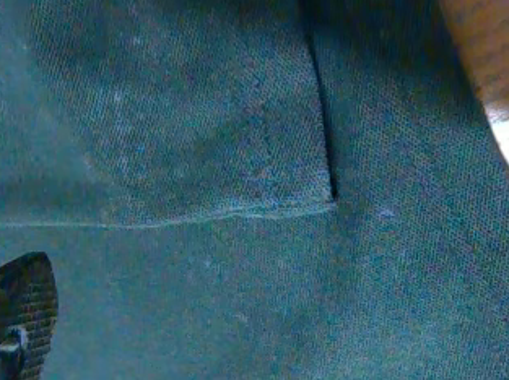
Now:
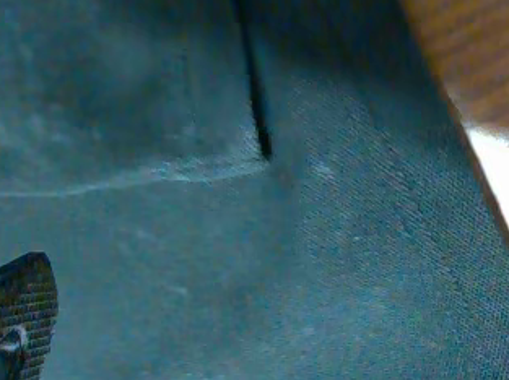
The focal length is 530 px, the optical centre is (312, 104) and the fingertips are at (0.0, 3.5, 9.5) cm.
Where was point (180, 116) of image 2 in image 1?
[258, 161]
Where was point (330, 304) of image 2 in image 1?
[384, 336]
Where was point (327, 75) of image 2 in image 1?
[393, 127]
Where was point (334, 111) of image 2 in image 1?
[397, 158]
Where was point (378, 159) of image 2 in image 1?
[436, 204]
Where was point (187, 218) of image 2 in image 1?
[255, 251]
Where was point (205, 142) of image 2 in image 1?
[280, 184]
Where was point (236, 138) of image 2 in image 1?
[309, 182]
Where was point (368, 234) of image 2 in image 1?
[423, 272]
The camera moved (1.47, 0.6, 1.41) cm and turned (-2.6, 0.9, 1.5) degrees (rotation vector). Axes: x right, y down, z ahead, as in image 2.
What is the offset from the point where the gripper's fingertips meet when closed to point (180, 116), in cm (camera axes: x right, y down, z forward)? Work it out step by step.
Same point in image 1: (258, 161)
Lens distortion: small
Corrected for the turn = (258, 161) rotated by (2.6, -0.9, -1.5) degrees = (251, 138)
Disparity in x = 251 − 180 = 71 px
Pixels from centre = 251 − 312 = -61 px
Depth = (focal length × move right − pixels from centre × move ahead) / disparity = (530 × 1.47 − (-61) × 1.41) / 71 = (779.1 − (-86.01)) / 71 = 865.11 / 71 = 12.2 cm
Right of the camera = (x − centre x) × depth / focal length = (180 − 312) × 12.2 / 530 = -3.0 cm
Down from the camera = (y − centre y) × depth / focal length = (116 − 104) × 12.2 / 530 = 0.3 cm
Offset = (right, down, depth) − fingertips = (-3.0, 0.3, 12.2) − (0.0, 3.5, 9.5) = (-3.0, -3.2, 2.7) cm
Between the fingers? no
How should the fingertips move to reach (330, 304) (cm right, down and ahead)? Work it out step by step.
Same point in image 1: (384, 336)
Lens distortion: small
Corrected for the turn = (384, 336) rotated by (2.6, -0.9, -1.5) degrees = (380, 306)
Disparity in x = 380 − 330 = 50 px
Pixels from centre = 380 − 312 = 68 px
Depth = (focal length × move right − pixels from centre × move ahead) / disparity = (530 × 1.47 − 68 × 1.41) / 50 = (779.1 − 95.88) / 50 = 683.22 / 50 = 13.7 cm
Right of the camera = (x − centre x) × depth / focal length = (330 − 312) × 13.7 / 530 = 0.5 cm
Down from the camera = (y − centre y) × depth / focal length = (304 − 104) × 13.7 / 530 = 5.2 cm
Offset = (right, down, depth) − fingertips = (0.5, 5.2, 13.7) − (0.0, 3.5, 9.5) = (0.5, 1.7, 4.2) cm
Between the fingers? no
